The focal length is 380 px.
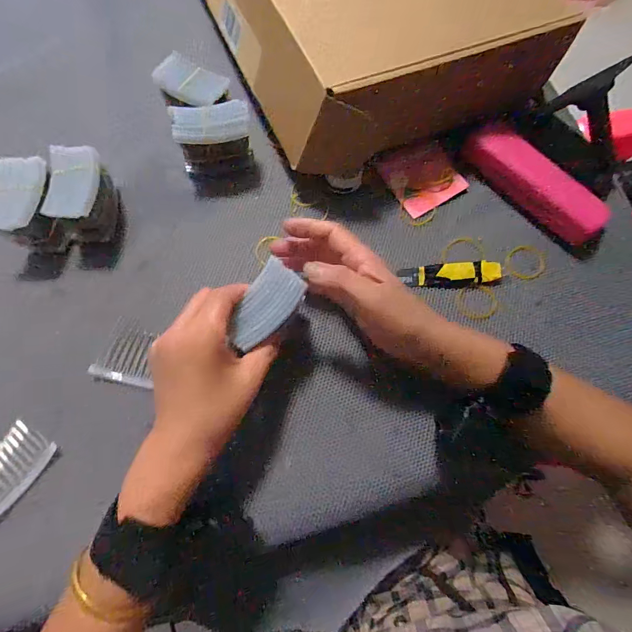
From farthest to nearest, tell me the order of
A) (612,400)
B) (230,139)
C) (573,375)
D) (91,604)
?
(230,139)
(573,375)
(612,400)
(91,604)

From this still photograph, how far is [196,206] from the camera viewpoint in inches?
15.05

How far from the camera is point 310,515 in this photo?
0.33m

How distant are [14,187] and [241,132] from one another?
201 millimetres

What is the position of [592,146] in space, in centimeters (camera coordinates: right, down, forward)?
(25.9, -15.9, 35.8)

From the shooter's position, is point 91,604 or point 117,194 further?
point 117,194

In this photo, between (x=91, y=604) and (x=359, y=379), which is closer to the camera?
(x=91, y=604)

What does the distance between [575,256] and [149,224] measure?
403 mm

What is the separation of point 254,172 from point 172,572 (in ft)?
1.13

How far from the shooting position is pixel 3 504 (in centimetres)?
28.9

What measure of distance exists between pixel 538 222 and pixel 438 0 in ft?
0.82

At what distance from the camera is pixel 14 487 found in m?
0.29

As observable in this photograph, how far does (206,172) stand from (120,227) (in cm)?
9.8

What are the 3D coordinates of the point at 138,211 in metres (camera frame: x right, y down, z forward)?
(-0.172, -0.102, 0.371)

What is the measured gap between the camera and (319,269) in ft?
0.88

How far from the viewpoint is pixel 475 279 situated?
1.164 ft

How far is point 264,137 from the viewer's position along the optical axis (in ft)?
1.25

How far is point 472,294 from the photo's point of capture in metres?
0.36

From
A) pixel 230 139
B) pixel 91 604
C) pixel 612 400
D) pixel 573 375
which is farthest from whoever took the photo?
pixel 230 139

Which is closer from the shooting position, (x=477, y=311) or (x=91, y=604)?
(x=91, y=604)

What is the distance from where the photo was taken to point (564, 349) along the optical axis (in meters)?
0.35

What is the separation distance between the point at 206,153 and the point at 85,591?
0.36m

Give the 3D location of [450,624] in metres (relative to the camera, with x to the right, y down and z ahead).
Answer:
(0.097, 0.221, 0.274)
